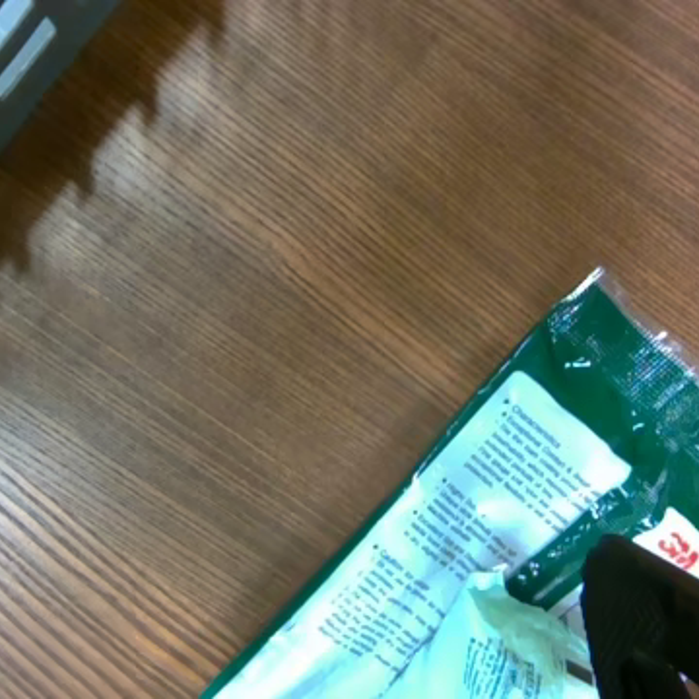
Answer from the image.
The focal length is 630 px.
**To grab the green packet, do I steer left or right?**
Right

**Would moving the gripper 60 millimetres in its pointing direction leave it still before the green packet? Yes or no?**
Yes

